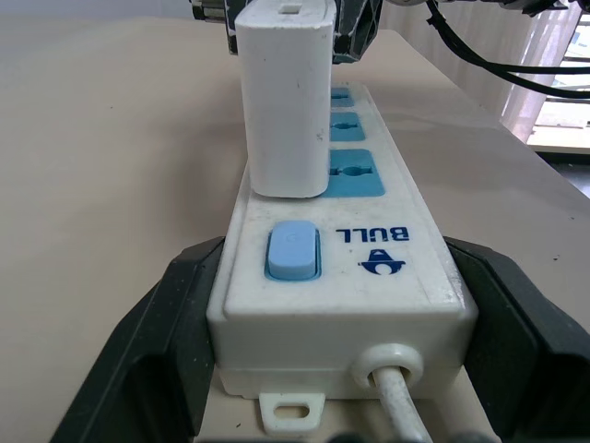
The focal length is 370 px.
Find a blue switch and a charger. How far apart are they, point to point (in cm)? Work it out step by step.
Blue switch: at (291, 250), depth ~ 8.4 cm
Charger: at (286, 101), depth ~ 8.6 cm
Gap in the image plane ~ 3.5 cm
Depth gap = 8.6 - 8.4 = 0.2 cm
Distance = sqrt(gap in the image plane**2 + depth gap**2) = sqrt(3.5**2 + 0.2**2) = 3.5 cm
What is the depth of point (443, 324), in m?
0.074
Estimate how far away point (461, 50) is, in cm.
22.4
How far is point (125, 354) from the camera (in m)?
0.060
